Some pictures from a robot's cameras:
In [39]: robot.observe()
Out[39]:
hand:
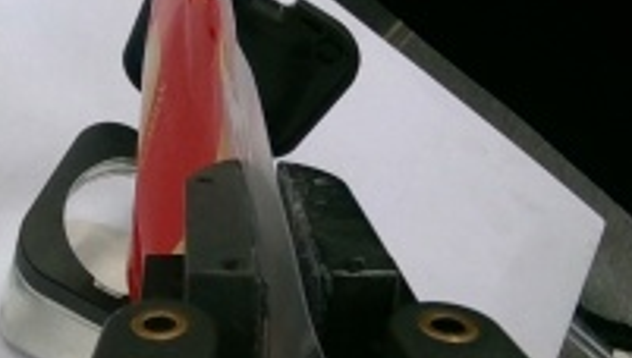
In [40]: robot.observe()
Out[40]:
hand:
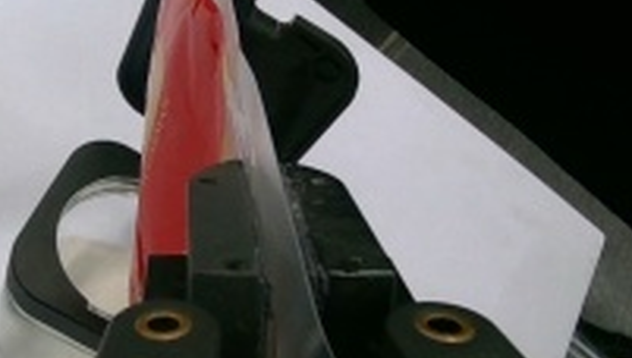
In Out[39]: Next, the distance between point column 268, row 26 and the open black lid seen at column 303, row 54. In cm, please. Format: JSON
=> {"estimate_cm": 1.4}
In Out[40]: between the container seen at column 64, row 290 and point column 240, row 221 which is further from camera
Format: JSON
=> {"estimate": "container seen at column 64, row 290"}
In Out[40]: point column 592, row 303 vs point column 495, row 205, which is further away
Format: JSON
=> {"estimate": "point column 592, row 303"}
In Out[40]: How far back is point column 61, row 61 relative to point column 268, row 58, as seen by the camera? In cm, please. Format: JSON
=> {"estimate_cm": 14.5}
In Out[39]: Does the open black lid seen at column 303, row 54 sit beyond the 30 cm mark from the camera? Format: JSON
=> {"estimate": false}
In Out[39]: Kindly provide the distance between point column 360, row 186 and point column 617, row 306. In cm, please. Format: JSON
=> {"estimate_cm": 128.7}
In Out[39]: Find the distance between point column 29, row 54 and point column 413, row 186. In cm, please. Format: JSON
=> {"estimate_cm": 24.1}
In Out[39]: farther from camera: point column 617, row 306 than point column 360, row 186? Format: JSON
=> {"estimate": true}
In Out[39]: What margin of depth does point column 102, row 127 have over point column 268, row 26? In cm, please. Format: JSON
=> {"estimate_cm": 3.4}
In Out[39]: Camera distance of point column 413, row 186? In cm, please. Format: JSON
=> {"estimate_cm": 43.8}
